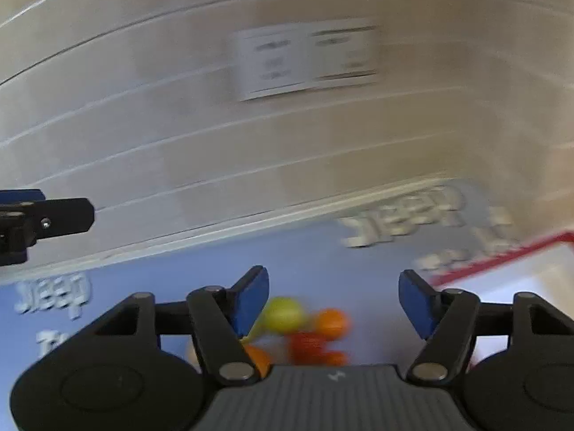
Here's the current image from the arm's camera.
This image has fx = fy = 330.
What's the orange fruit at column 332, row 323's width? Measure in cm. 4.0
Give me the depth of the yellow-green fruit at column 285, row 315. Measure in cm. 34.8
